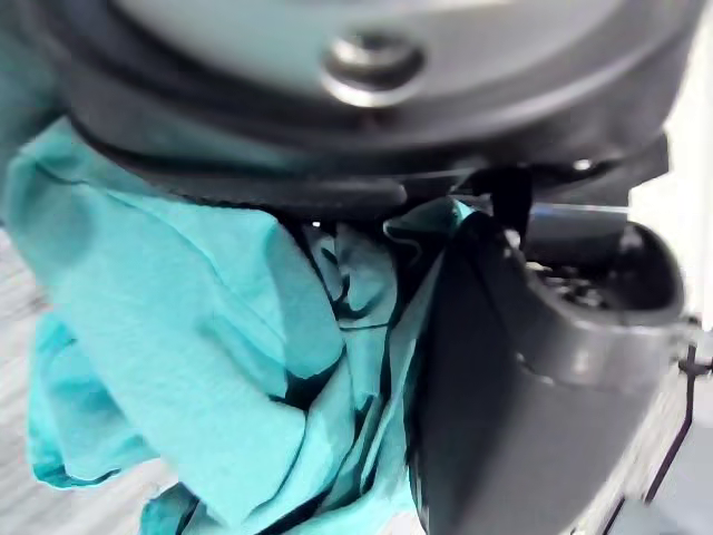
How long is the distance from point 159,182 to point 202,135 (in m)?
0.017

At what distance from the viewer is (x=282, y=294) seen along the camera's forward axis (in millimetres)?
76

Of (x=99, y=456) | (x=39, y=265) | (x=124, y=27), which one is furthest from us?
(x=99, y=456)

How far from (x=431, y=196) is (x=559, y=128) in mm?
22

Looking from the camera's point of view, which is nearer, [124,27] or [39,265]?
[124,27]

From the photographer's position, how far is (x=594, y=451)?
0.157 ft

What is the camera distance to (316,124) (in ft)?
0.152

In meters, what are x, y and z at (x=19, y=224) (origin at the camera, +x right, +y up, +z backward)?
(-0.068, 0.012, -0.062)

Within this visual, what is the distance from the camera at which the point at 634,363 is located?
1.65 inches

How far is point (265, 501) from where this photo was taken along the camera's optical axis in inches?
3.21

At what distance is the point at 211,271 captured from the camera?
0.070 metres

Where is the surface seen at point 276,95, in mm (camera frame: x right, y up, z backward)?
(-13, 25, -44)

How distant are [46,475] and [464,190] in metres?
0.194

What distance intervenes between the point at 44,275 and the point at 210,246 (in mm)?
31

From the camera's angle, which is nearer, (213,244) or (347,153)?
(347,153)

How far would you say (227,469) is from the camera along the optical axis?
3.03 inches

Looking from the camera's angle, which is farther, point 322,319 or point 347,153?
point 322,319

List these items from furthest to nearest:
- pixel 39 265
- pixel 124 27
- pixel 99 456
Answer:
pixel 99 456, pixel 39 265, pixel 124 27

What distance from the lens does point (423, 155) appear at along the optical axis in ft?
0.163

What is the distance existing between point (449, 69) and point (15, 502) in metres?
0.791

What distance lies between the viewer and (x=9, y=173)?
0.203 ft

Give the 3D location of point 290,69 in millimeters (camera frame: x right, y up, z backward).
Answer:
(-10, 27, -42)

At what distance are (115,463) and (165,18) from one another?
0.136 metres
